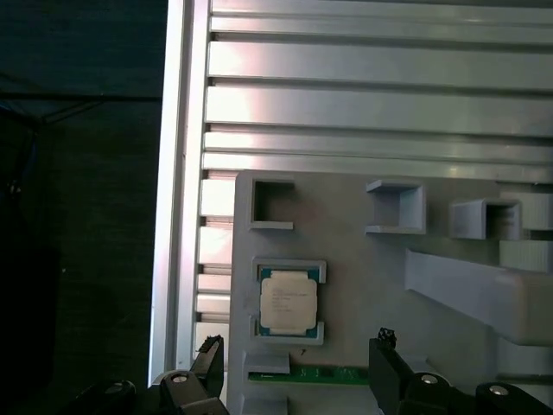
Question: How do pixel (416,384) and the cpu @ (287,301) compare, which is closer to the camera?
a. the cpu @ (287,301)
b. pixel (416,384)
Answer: b

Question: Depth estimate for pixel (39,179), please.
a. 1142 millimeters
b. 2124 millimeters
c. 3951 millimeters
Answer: a

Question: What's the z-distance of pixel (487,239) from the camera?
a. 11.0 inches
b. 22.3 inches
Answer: a

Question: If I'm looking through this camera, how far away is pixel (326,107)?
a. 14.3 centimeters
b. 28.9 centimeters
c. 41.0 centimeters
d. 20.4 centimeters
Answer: b

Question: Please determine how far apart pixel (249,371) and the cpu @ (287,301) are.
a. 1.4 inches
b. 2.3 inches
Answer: b

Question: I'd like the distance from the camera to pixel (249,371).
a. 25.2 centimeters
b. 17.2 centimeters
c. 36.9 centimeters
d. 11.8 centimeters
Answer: a

